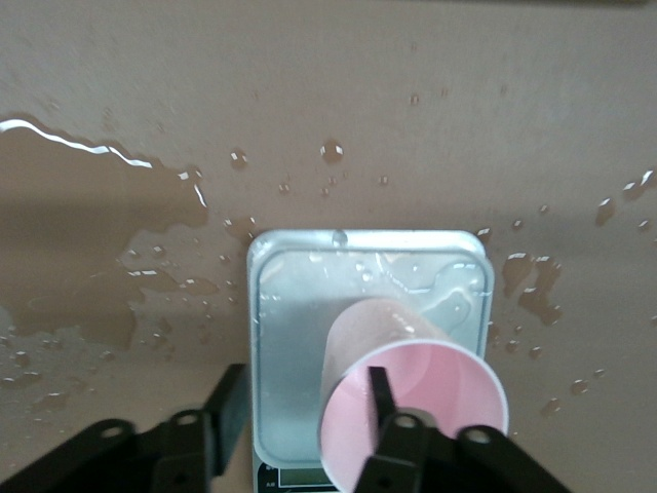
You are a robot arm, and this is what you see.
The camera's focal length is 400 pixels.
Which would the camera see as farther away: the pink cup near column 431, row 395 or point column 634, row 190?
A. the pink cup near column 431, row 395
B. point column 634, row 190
B. point column 634, row 190
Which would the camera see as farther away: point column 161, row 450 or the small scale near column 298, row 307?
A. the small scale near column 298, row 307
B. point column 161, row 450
A. the small scale near column 298, row 307
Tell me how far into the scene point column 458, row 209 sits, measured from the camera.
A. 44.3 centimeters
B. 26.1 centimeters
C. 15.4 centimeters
B. 26.1 centimeters
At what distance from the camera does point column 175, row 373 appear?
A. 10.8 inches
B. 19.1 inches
A. 10.8 inches
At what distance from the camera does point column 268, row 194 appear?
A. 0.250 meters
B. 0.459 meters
A. 0.250 meters
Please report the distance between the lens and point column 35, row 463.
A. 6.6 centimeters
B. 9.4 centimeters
B. 9.4 centimeters
